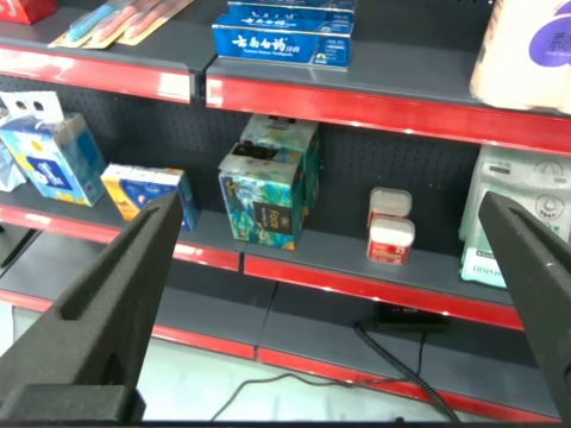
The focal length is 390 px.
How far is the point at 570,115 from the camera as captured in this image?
1.413ft

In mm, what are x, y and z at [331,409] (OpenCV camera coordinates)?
(123, 512, 1009)

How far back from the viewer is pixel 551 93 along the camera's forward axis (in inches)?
16.51

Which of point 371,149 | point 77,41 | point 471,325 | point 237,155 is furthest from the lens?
point 471,325

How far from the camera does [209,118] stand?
2.937ft

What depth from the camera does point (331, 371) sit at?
0.994 metres

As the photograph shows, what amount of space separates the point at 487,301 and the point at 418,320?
350mm

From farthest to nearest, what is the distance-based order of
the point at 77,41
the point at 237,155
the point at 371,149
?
the point at 371,149
the point at 237,155
the point at 77,41

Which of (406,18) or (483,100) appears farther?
(406,18)

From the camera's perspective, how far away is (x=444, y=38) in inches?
22.37

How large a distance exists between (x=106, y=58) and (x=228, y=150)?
0.423m

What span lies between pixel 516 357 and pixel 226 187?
0.900m

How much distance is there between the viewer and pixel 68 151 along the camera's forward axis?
0.772 meters

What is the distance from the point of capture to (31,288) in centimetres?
107.4

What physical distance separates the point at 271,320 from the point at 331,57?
2.410 ft

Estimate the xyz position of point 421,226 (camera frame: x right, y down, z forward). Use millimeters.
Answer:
(296, 27, 827)

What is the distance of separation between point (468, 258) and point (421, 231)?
0.118 metres

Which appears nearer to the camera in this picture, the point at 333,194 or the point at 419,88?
the point at 419,88

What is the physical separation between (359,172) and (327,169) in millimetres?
76

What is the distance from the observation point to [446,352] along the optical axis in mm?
1015

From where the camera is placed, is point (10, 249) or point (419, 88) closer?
point (419, 88)

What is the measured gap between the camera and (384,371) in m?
0.974

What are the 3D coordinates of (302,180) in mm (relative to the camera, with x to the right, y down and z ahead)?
(35, -63, 732)
